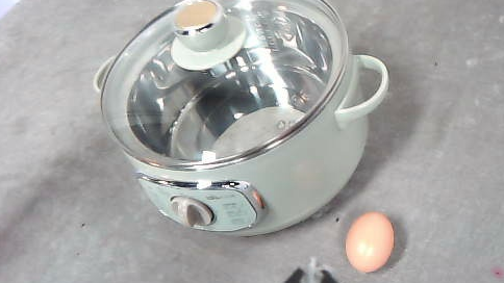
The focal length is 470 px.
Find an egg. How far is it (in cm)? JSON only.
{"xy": [371, 236], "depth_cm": 41.6}
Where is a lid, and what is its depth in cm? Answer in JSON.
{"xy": [243, 95], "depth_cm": 53.5}
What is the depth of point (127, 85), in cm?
46.7
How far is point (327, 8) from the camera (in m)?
0.442
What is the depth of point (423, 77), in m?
0.554
